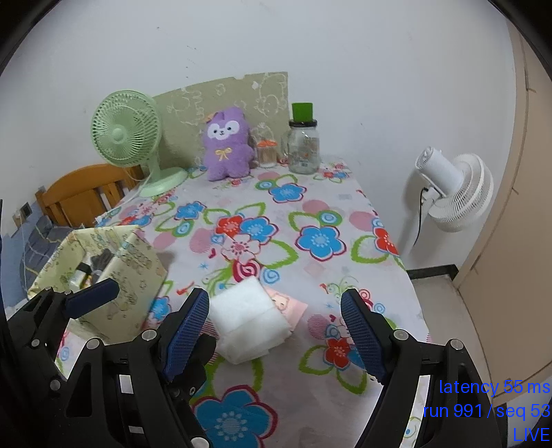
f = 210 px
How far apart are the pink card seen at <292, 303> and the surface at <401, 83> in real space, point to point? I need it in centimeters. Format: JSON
{"answer_cm": 72}

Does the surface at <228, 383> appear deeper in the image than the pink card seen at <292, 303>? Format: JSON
{"answer": false}

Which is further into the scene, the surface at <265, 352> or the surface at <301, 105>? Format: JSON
{"answer": "surface at <301, 105>"}

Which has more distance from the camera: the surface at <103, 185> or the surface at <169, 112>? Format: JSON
{"answer": "surface at <103, 185>"}

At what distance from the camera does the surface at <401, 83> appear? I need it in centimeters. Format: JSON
{"answer_cm": 45}

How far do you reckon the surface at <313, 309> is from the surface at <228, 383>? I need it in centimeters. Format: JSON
{"answer_cm": 13}

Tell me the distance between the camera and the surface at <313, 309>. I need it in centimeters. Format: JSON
{"answer_cm": 24}

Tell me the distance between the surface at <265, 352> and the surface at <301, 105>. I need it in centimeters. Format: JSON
{"answer_cm": 50}

